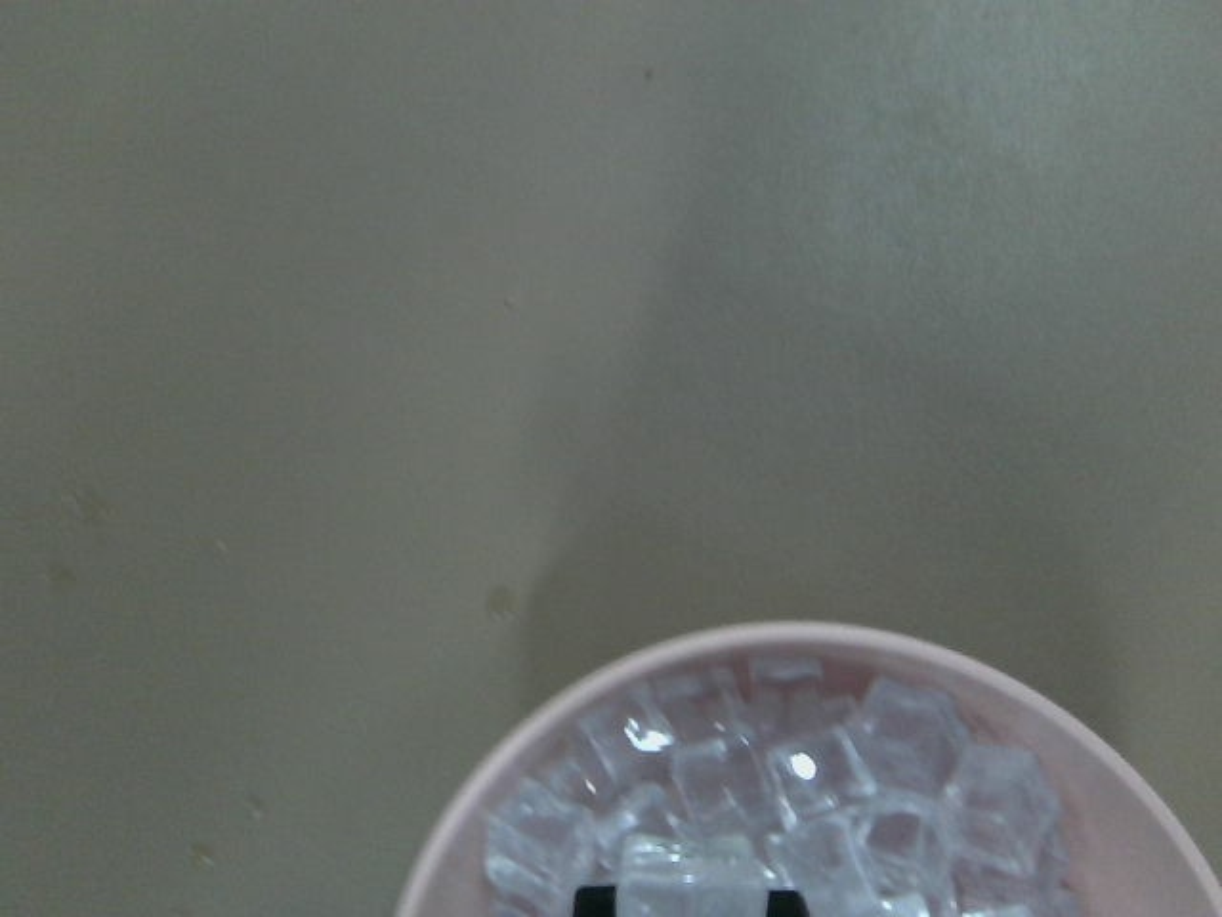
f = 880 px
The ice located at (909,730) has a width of 2.9 cm.
